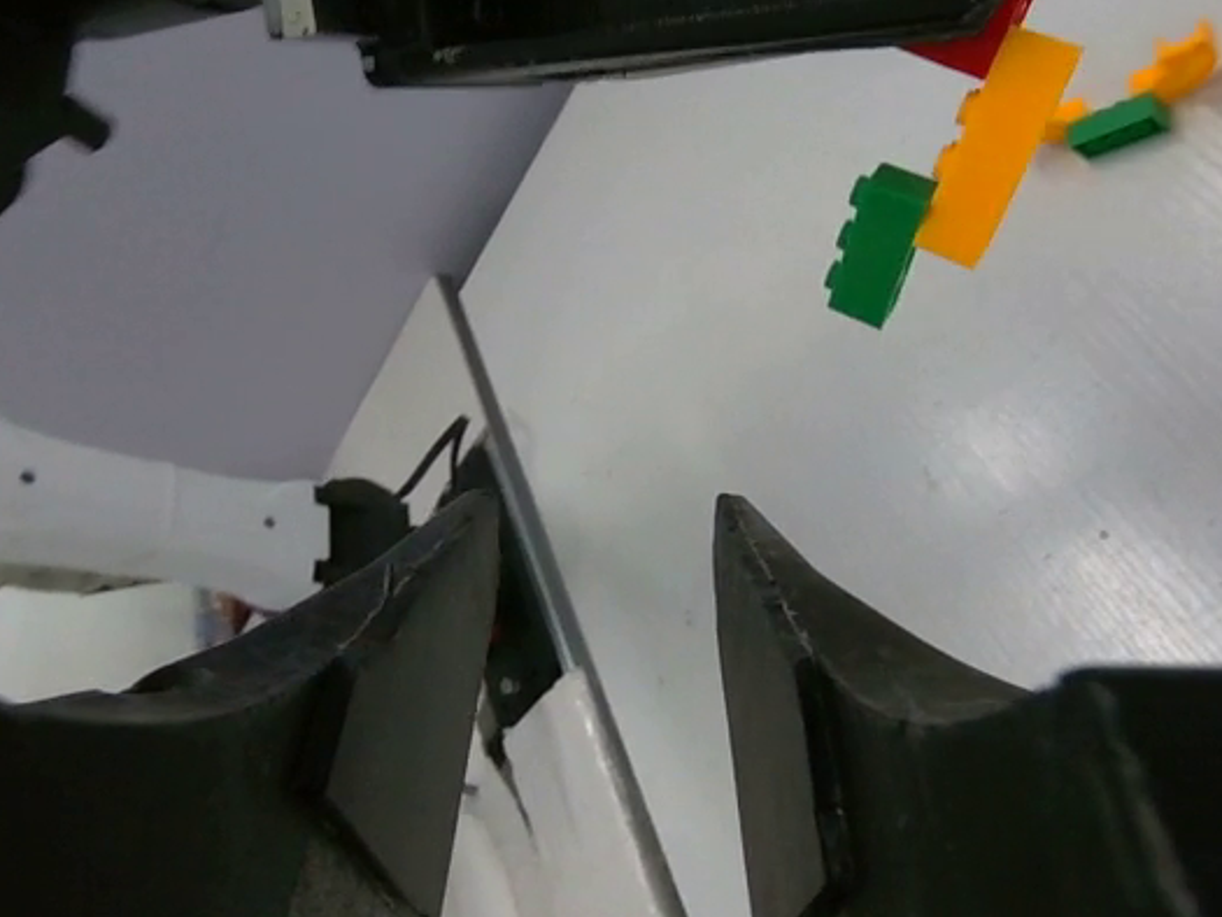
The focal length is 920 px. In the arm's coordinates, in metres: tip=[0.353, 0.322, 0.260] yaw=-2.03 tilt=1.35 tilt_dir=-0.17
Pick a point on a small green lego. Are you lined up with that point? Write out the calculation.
Small green lego: at (1141, 115)
Going straight down, the gripper lands at: (1217, 613)
Gap right in the picture ≈ 0.016 m (measured in the arm's xy plane; from this camera angle, the point appears left of the landing spot)
Gap up in the picture ≈ 0.172 m
Picture right, in the arm's axes = (cos(yaw), sin(yaw)) = (cos(-2.03), sin(-2.03)) = (-0.443, -0.896)
Picture up, in the arm's axes = (-sin(yaw), cos(yaw)) = (0.896, -0.443)
Move = gap right × picture right + gap up × picture up = 0.016 × (-0.443, -0.896) + 0.172 × (0.896, -0.443) = (0.147, -0.091) m
Goal = tip + move = (0.353, 0.322) + (0.147, -0.091) = (0.500, 0.231) m
Distance to move = √(0.147² + (-0.091)²) = 0.173 m
Lined up (within 0.02 m)? 0.173 ≥ 0.02, so no
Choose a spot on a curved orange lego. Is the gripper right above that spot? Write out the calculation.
Curved orange lego: at (1183, 66)
Going straight down, the gripper lands at: (1217, 613)
Gap right in the picture ≈ 0.033 m (measured in the arm's xy plane; from this camera angle, the point appears left of the landing spot)
Gap up in the picture ≈ 0.179 m
Picture right, in the arm's axes = (cos(yaw), sin(yaw)) = (cos(-2.03), sin(-2.03)) = (-0.443, -0.896)
Picture up, in the arm's axes = (-sin(yaw), cos(yaw)) = (0.896, -0.443)
Move = gap right × picture right + gap up × picture up = 0.033 × (-0.443, -0.896) + 0.179 × (0.896, -0.443) = (0.146, -0.109) m
Goal = tip + move = (0.353, 0.322) + (0.146, -0.109) = (0.499, 0.213) m
Distance to move = √(0.146² + (-0.109)²) = 0.182 m
Lined up (within 0.02 m)? 0.182 ≥ 0.02, so no
